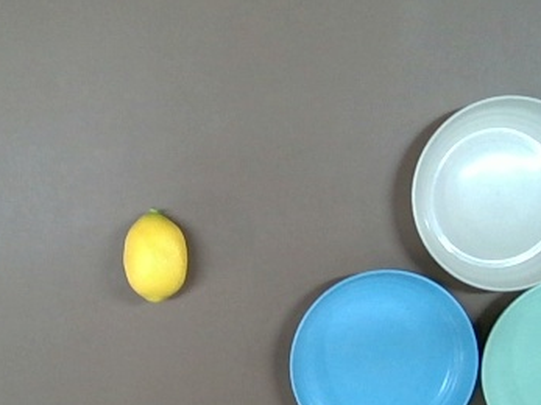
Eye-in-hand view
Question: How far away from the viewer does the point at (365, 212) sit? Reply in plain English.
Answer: Approximately 655 mm.

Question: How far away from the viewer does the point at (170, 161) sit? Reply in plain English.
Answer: Approximately 635 mm.

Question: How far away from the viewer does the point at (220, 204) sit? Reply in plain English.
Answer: Approximately 639 mm.

